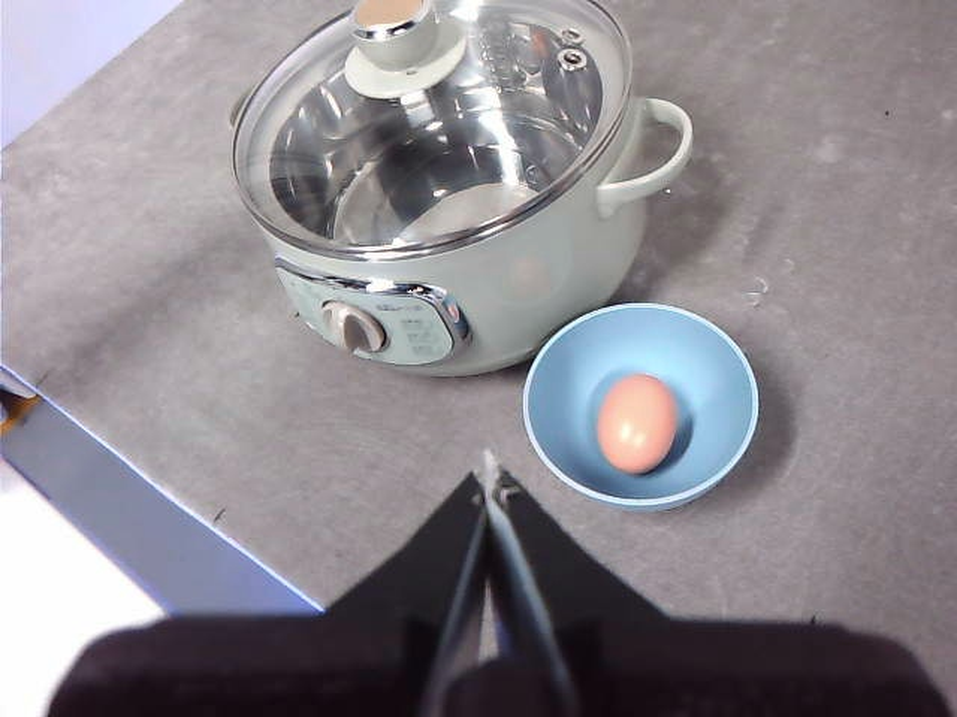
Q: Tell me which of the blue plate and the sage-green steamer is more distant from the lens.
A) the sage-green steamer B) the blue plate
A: A
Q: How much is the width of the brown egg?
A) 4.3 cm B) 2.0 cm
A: A
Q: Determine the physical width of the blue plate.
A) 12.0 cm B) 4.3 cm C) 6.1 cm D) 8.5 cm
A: A
